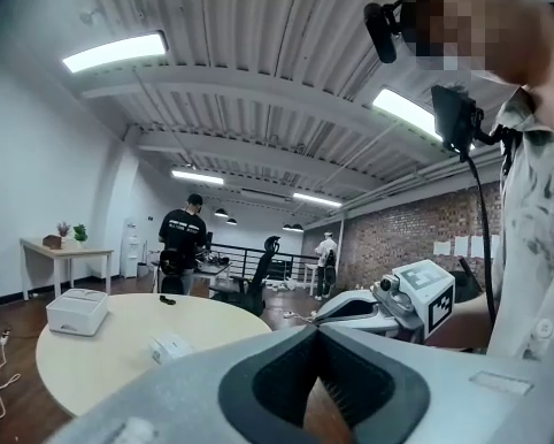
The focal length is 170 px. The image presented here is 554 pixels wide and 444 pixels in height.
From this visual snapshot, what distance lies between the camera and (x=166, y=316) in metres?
0.737

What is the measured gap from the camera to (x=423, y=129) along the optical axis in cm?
112.4

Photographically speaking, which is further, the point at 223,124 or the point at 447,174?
the point at 223,124

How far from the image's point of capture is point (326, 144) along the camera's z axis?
2.822m

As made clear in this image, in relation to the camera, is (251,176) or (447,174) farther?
(251,176)

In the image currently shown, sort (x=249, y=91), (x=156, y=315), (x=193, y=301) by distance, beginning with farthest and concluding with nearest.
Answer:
(x=249, y=91), (x=193, y=301), (x=156, y=315)

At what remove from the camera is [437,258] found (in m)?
1.930

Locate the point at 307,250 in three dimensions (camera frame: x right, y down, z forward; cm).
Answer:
(90.5, 84.6, 511.2)

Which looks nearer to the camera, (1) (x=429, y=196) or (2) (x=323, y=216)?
(1) (x=429, y=196)

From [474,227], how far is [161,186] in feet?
21.853

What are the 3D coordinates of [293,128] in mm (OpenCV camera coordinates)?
(219, -1481, 2610)

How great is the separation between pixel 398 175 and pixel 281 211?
336.4 centimetres

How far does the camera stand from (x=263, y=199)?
5127mm

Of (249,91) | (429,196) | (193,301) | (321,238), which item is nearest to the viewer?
(193,301)

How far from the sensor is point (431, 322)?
14.2 cm

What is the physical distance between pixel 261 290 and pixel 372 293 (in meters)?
1.651

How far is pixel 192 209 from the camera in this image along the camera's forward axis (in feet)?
5.999

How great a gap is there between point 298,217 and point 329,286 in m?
2.371

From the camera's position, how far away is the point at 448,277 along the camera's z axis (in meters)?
0.149

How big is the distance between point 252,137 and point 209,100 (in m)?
1.020

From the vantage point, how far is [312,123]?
2398 mm

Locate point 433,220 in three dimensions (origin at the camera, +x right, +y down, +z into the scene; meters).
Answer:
(2.534, -0.102, 2.139)

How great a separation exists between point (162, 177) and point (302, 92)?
14.613 feet
